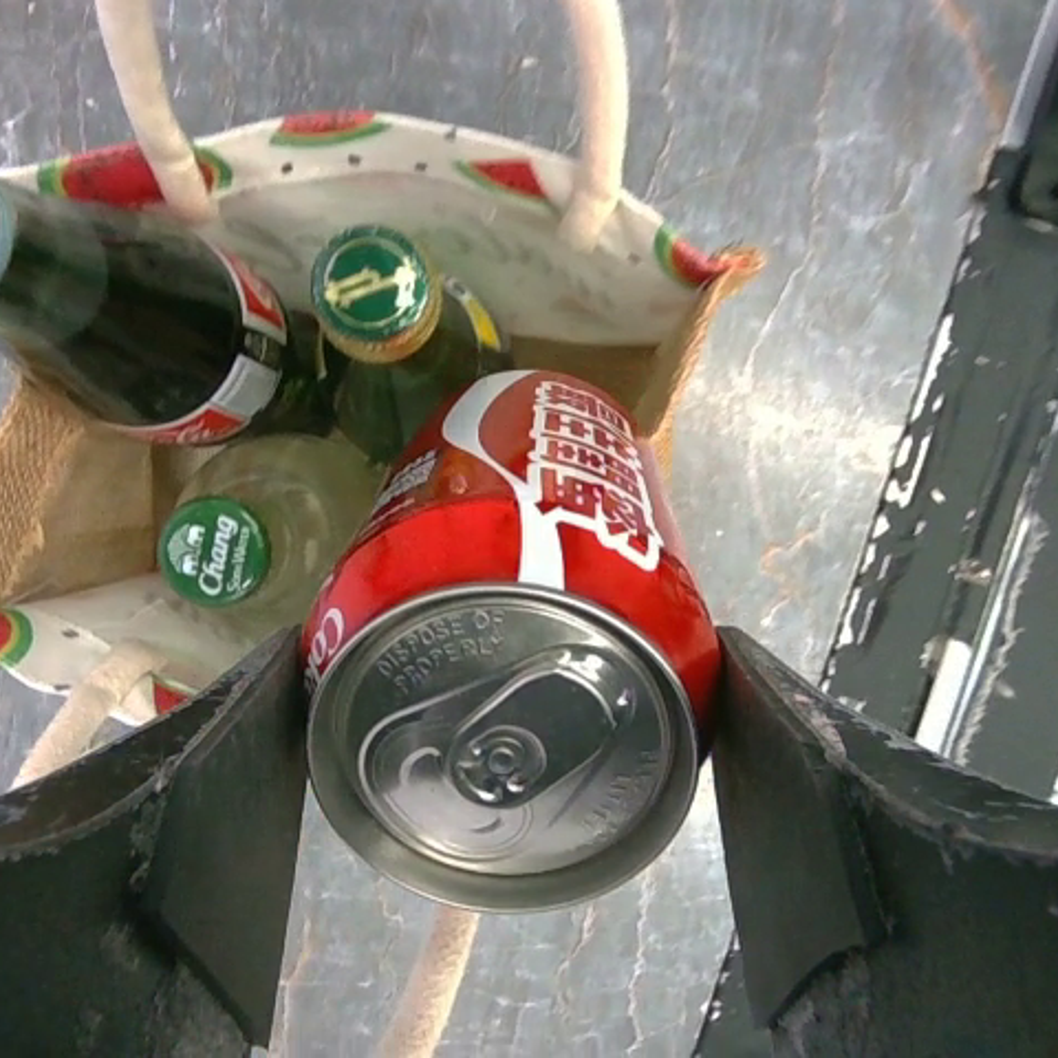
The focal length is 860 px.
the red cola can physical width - 0.058 m.
